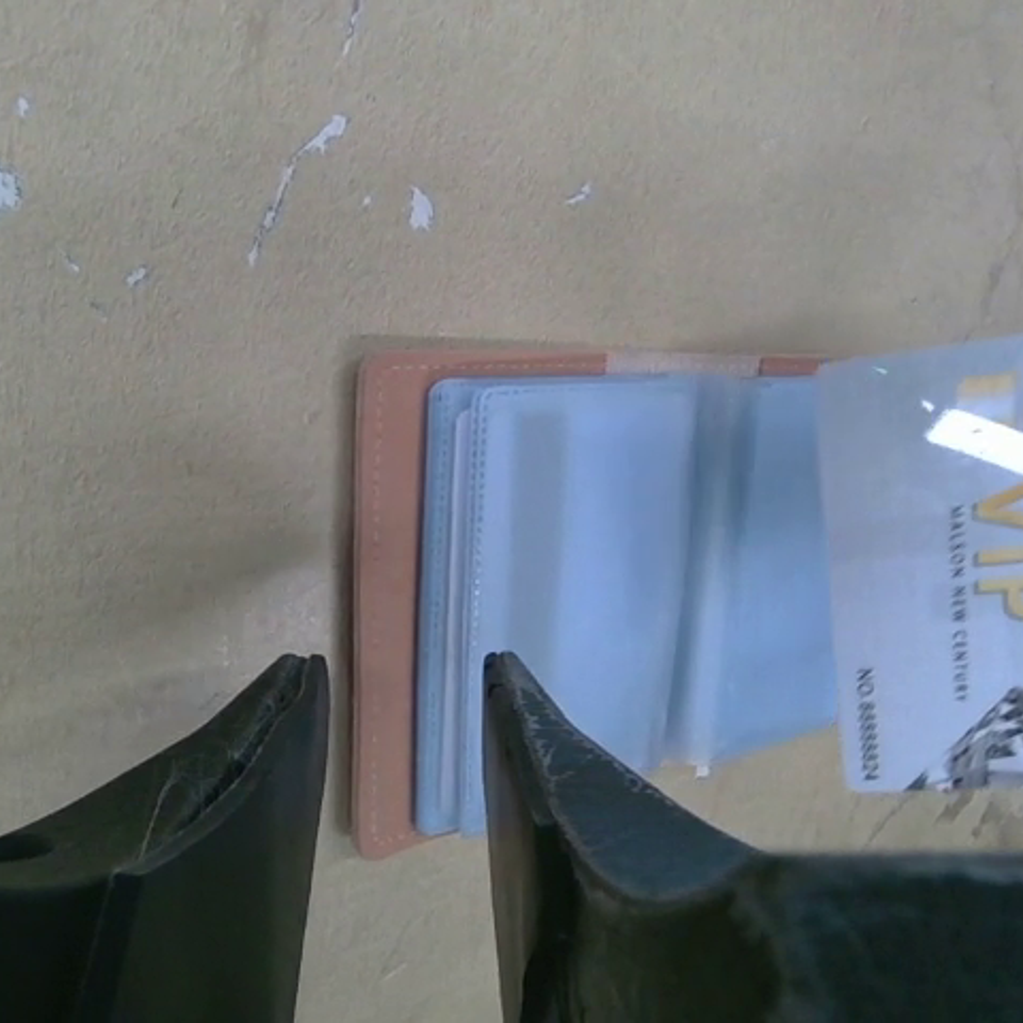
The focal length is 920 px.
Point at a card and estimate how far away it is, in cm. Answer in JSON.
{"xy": [998, 442], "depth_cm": 15.6}
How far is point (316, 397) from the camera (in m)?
0.167
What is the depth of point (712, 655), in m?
0.220
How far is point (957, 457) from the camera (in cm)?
15.8
